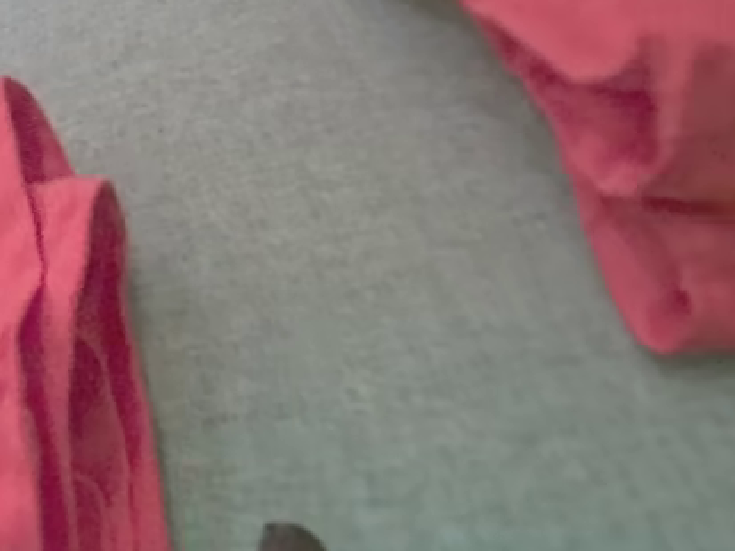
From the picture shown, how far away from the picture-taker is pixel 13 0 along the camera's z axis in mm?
236

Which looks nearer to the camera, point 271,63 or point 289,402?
point 289,402

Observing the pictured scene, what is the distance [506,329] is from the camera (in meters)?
0.15

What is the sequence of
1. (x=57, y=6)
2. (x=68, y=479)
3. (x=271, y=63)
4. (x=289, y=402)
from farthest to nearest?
(x=57, y=6) > (x=271, y=63) > (x=289, y=402) > (x=68, y=479)

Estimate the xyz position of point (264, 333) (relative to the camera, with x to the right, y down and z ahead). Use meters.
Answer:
(-0.016, 0.009, 0.149)

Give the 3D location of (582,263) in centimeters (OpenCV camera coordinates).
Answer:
(3.1, -0.1, 15.5)

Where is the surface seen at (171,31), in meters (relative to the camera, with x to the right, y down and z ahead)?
(-0.044, -0.055, 0.210)

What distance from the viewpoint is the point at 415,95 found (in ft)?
0.61

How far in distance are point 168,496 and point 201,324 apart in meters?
0.03

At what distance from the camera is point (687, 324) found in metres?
0.14

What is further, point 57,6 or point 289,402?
point 57,6

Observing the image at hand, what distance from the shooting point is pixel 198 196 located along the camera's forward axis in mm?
171

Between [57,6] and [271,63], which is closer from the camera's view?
[271,63]

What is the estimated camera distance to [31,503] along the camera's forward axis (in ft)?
0.35

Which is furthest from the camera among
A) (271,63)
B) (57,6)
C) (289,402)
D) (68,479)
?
(57,6)

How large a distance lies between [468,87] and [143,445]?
0.306ft

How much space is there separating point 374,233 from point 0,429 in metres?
0.07

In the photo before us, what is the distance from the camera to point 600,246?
15.4 cm

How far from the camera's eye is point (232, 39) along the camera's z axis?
0.20 metres

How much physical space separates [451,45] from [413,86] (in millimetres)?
12

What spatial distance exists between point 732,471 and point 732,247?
1.15 inches

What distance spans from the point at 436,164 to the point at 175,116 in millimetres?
54

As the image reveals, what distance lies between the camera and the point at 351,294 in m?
0.15
